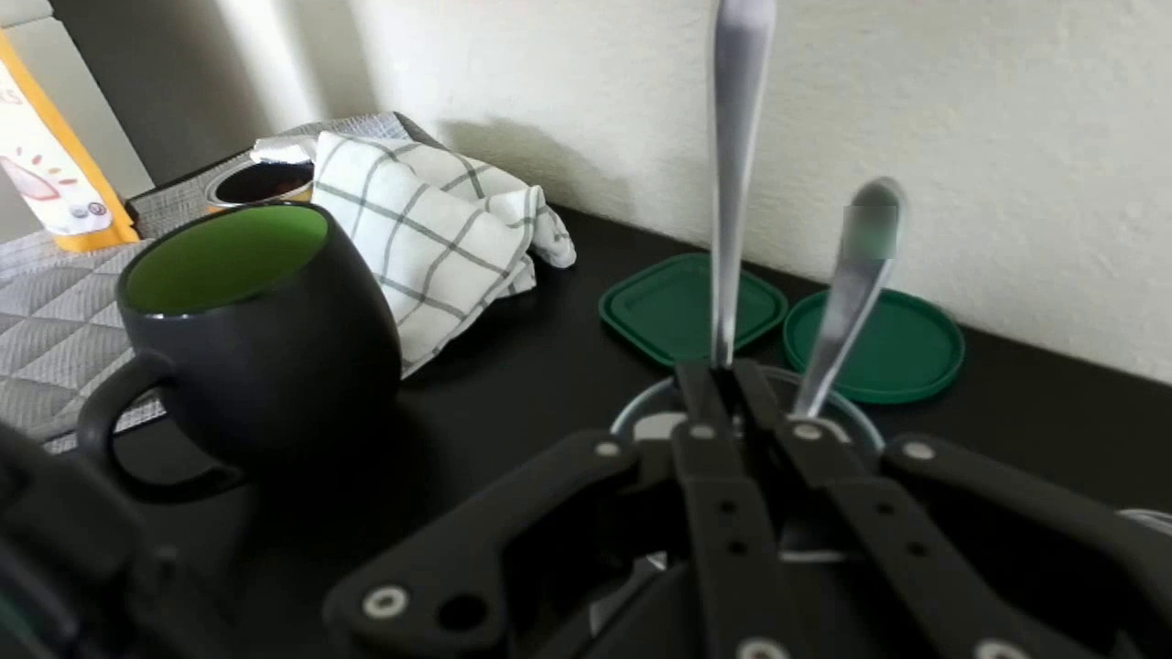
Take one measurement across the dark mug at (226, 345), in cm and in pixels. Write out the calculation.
Physical size ≈ 11.8 cm
Edges: (193, 222), (262, 477)
Size in the image = √((262 - 193)² + (477 - 222)²) = 264 px
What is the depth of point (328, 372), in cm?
28.1
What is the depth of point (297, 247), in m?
0.29
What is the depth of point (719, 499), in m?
0.10
